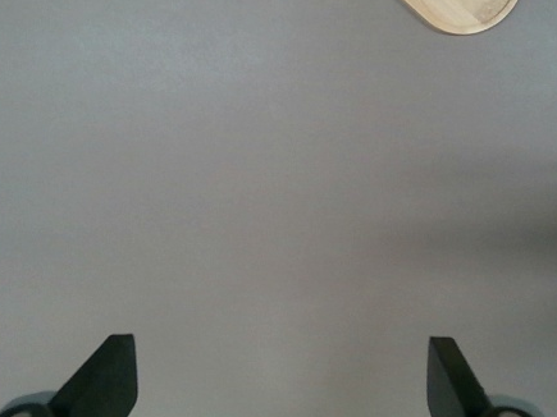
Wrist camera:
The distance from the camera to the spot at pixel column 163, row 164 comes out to 25.7 inches.
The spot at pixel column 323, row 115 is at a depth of 24.4 inches.
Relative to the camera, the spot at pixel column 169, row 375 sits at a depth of 28.2 inches.
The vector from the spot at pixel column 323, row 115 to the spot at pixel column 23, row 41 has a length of 15.5 inches.
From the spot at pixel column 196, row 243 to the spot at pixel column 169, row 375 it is 7.7 inches.
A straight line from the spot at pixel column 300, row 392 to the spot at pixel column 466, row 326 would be 9.6 inches long.
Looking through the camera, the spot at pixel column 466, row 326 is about 25.9 inches away.
